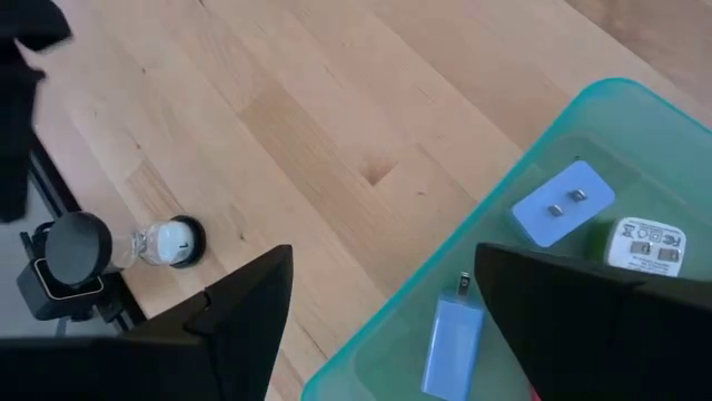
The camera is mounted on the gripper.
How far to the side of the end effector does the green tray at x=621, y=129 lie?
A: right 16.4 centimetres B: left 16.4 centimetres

A: right 16.4 centimetres

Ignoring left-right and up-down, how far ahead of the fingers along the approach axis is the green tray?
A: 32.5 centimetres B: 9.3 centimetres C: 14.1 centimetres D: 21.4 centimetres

C: 14.1 centimetres

